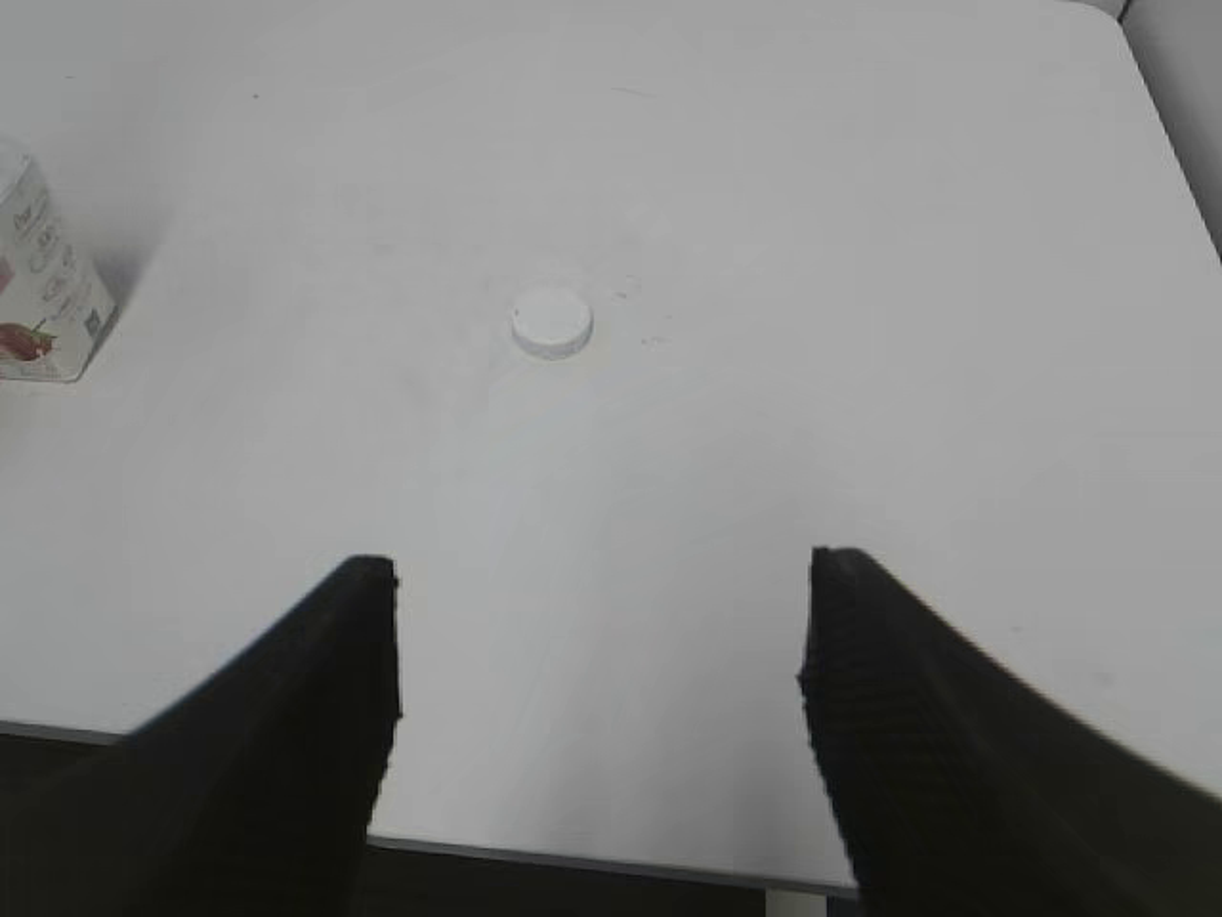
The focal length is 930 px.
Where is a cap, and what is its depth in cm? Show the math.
Location: (550, 321)
Edge pixels: (510, 322), (592, 322)
Size in pixels = 592 - 510 = 82 px
Real size ≈ 4.1 cm
Depth = focal length * real size / size in pixels = 930 * 4.1 / 82 = 46.5 cm
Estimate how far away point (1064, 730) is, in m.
0.079
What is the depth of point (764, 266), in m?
0.499
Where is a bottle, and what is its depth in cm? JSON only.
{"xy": [42, 274], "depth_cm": 39.4}
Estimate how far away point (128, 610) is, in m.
0.370
